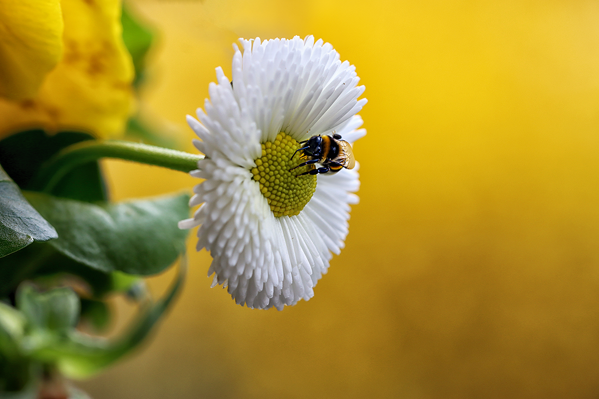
Q1. Find the depth of the white daisy flower at (258, 177).
[A] 0.10 m
[B] 0.17 m
[C] 0.31 m
A1. A

Q2. Based on this photo, what's the distance between the flower disc floret at (282, 179) and the green leaf at (117, 232)?
[A] 0.16 m
[B] 0.04 m
[C] 0.07 m
[D] 0.10 m
A2. B

Q3. what is distance of the green leaf at (117, 232) to the camera
[A] 0.13 m
[B] 0.18 m
A3. A

Q4. What's the distance from my viewpoint to the green flower stem?
[A] 0.11 m
[B] 0.47 m
[C] 0.23 m
A4. A

Q5. Let me know the depth of the bee at (326, 154).
[A] 0.10 m
[B] 0.06 m
A5. A

Q6. Depth estimate for the flower disc floret, please.
[A] 0.10 m
[B] 0.06 m
A6. A

Q7. Does pixel (58, 115) or pixel (341, 214) sit farther from the camera?
[A] pixel (58, 115)
[B] pixel (341, 214)
A7. A

Q8. Tell me the distance between the camera and pixel (17, 119).
[A] 0.14 m
[B] 0.90 m
[C] 0.26 m
[D] 0.49 m
A8. A

